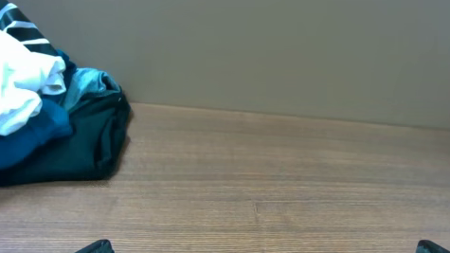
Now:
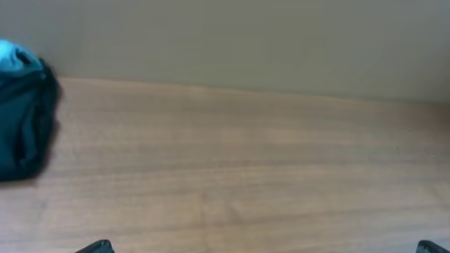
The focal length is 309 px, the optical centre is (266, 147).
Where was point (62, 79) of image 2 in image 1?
[133, 104]
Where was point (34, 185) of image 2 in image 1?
[107, 185]
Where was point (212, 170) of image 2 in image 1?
[266, 182]
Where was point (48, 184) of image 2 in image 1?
[119, 185]
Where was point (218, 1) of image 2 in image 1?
[273, 33]
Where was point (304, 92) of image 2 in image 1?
[354, 120]
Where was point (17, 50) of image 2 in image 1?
[103, 75]
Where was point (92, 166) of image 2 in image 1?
[156, 172]
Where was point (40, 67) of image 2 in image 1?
[118, 91]
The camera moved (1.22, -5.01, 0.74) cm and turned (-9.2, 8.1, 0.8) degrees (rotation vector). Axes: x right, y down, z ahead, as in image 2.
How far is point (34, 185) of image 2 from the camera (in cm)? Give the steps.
Same point in image 1: (107, 185)
Lens distortion: small
Corrected for the turn = (107, 185) rotated by (9.2, -8.1, -0.8) degrees = (49, 139)
Disparity in y = 139 - 185 = -46 px
Pixels from centre = 139 - 147 = -8 px
Depth = (focal length * move down - pixels from centre * move ahead) / disparity = (309 * (-5.01) - (-8) * 0.74) / (-46) = (-1548.09 - (-5.92)) / (-46) = -1542.17 / (-46) = 33.5 cm
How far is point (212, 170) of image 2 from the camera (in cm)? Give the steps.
Same point in image 1: (266, 182)
Lens distortion: small
Corrected for the turn = (266, 182) rotated by (9.2, -8.1, -0.8) degrees = (222, 133)
Disparity in y = 133 - 170 = -37 px
Pixels from centre = 133 - 147 = -14 px
Depth = (focal length * move down - pixels from centre * move ahead) / disparity = (309 * (-5.01) - (-14) * 0.74) / (-37) = (-1548.09 - (-10.36)) / (-37) = -1537.73 / (-37) = 41.6 cm
